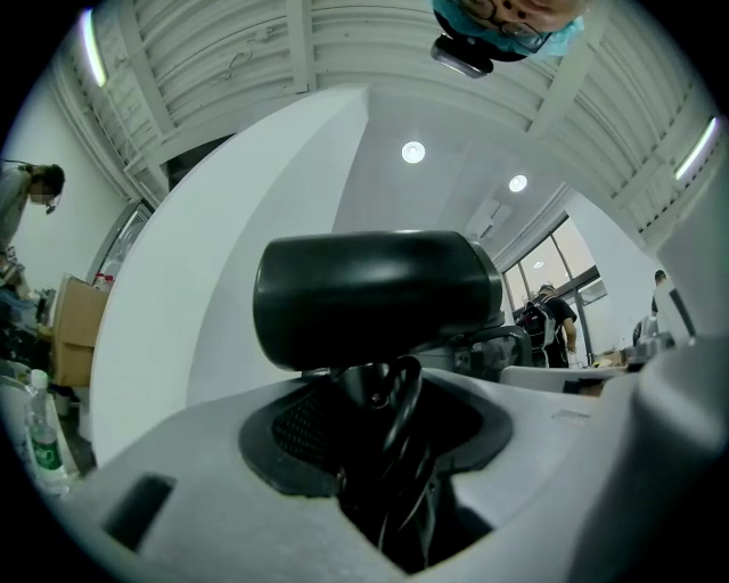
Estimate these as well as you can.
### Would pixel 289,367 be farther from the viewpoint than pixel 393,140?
No.

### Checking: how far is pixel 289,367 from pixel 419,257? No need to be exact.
Approximately 4 in.

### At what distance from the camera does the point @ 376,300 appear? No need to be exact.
The point @ 376,300 sits about 3 in away.

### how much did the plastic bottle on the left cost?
can't tell from the photo

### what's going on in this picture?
a fisheye view of an indoor workspace with a big black cylindrical object in the middle, white curved surfaces around it and a few people in the background.

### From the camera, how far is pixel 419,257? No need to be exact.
Close to 4 in.

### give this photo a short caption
black cylinder in a busy white workspace

